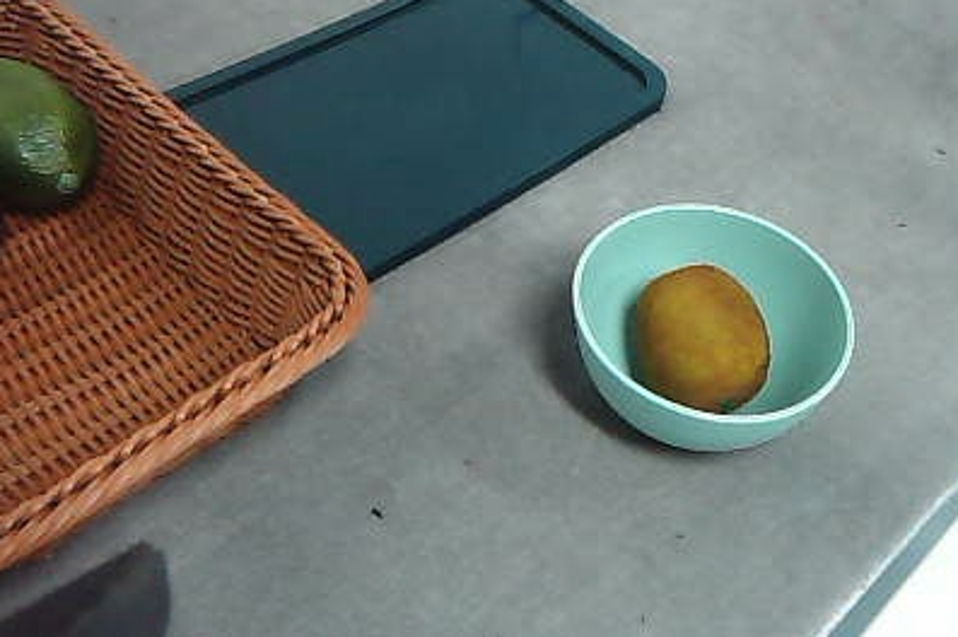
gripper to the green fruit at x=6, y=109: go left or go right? The green fruit at x=6, y=109? left.
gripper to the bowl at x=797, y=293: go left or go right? The bowl at x=797, y=293? right.
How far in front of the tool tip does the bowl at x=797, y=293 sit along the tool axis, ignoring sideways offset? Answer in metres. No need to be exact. Roughly 0.36 metres.
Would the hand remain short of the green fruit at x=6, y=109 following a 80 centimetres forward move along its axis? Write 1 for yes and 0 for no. 0
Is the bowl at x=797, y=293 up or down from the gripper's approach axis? It's down in the gripper's frame.
